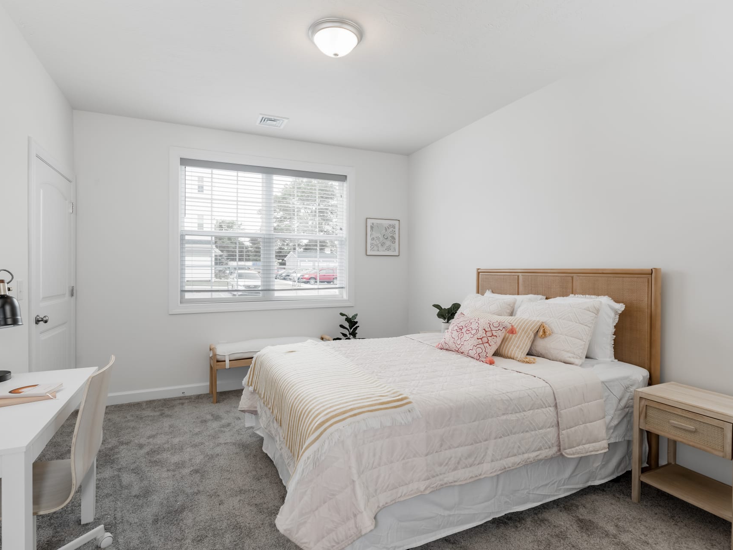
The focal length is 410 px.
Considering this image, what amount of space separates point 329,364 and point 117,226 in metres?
2.67

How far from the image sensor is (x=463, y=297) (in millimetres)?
4061

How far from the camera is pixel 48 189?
2952mm

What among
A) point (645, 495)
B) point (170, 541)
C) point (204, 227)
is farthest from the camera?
point (204, 227)

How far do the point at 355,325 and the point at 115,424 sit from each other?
2.42m

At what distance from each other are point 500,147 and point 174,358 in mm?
3643

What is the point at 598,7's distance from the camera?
2183 millimetres

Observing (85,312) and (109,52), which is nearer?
(109,52)

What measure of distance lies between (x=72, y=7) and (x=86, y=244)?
2.08 meters

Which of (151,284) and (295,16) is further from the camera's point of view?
(151,284)

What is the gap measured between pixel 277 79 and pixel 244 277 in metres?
2.07

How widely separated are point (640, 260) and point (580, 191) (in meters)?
0.65

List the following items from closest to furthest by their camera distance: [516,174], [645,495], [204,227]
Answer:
[645,495], [516,174], [204,227]

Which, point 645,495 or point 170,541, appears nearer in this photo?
point 170,541

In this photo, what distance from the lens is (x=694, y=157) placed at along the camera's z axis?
2.28 metres

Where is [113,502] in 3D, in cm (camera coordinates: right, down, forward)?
(-134, 120, 215)

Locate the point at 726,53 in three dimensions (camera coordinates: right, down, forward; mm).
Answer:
(1887, -1159, 2131)

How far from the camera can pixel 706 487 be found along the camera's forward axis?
2.06 metres

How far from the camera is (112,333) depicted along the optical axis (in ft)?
12.3

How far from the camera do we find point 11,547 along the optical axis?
1177 millimetres

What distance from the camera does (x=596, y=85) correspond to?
9.10 feet

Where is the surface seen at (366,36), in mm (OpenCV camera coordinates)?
(1, -1442, 2455)

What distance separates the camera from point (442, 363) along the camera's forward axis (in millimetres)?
2470
